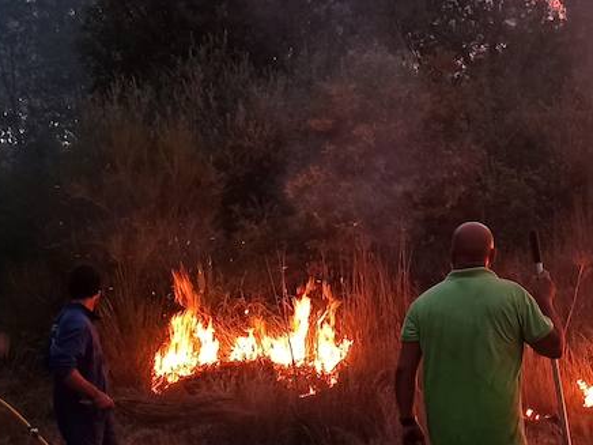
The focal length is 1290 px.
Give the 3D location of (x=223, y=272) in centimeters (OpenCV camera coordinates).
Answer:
(-96, 67, 1723)

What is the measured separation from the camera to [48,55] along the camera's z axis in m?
49.2

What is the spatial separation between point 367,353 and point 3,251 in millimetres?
13507

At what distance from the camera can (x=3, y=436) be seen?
43.9 feet

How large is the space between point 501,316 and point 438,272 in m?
12.5

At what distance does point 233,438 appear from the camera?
12.5 metres

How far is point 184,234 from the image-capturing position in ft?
56.2

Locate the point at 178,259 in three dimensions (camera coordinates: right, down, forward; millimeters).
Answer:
(-1509, 479, 16791)

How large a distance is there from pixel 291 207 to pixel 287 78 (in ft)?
11.3

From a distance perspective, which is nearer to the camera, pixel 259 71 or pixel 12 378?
pixel 12 378

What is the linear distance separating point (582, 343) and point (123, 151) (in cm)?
771

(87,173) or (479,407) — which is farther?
(87,173)

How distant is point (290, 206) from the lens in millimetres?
17965

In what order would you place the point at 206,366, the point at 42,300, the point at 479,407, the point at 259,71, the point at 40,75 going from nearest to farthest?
the point at 479,407
the point at 206,366
the point at 42,300
the point at 259,71
the point at 40,75

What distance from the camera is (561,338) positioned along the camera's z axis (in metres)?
5.34

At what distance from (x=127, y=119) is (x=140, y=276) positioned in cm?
298

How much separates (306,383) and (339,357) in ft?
1.98

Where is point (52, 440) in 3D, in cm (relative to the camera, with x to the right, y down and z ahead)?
(-253, 226, 1348)

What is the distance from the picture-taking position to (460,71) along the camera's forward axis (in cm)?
2373

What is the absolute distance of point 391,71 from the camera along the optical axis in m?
18.8

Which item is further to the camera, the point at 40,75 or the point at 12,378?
the point at 40,75

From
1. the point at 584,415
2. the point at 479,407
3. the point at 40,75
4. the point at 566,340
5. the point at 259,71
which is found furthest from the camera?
the point at 40,75

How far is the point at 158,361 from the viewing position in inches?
619
